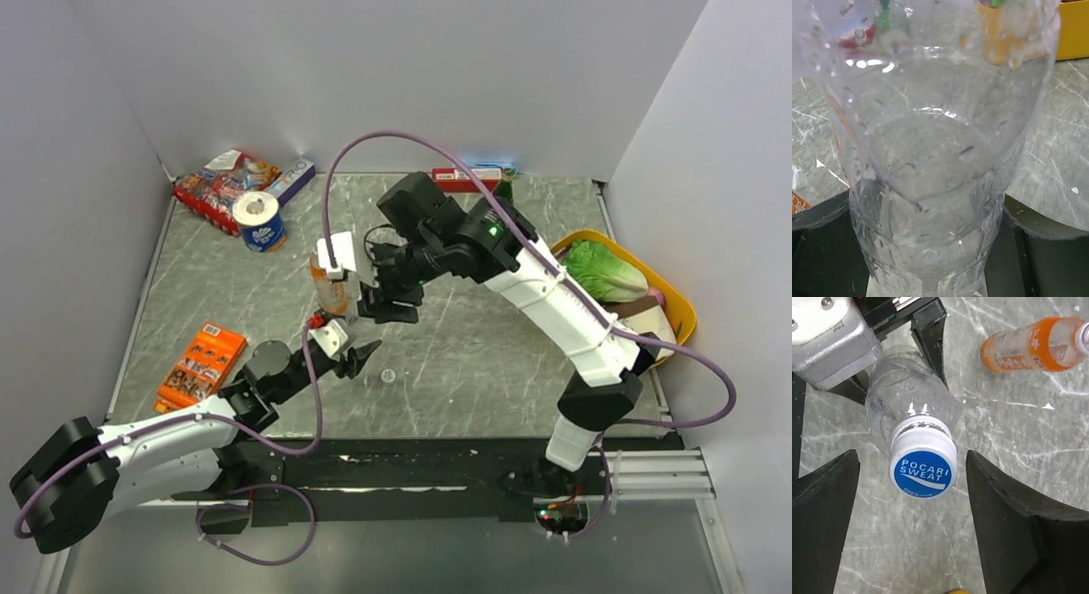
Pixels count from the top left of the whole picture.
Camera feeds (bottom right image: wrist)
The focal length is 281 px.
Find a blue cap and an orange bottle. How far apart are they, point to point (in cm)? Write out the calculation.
Blue cap: pixel (923, 466), depth ≈ 11.8 cm
Orange bottle: pixel (1030, 349), depth ≈ 32.0 cm
Difference across the image ≈ 16.1 cm
Depth difference = 32.0 - 11.8 = 20.2 cm
Straight-line distance = √(difference across the image² + depth difference²) = √(16.1² + 20.2²) = 25.8 cm
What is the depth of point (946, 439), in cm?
12.3
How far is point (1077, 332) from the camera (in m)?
0.27
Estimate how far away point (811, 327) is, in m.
0.13
